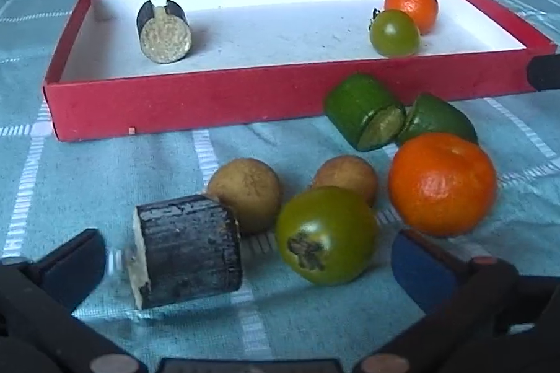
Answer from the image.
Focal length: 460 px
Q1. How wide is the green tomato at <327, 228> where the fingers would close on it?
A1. The true width of the green tomato at <327, 228> is 3.4 centimeters.

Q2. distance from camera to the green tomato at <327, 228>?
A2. The green tomato at <327, 228> sits 14.4 centimeters from the camera.

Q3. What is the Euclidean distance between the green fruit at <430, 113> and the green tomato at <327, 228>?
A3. The direct distance between the green fruit at <430, 113> and the green tomato at <327, 228> works out to 9.5 centimeters.

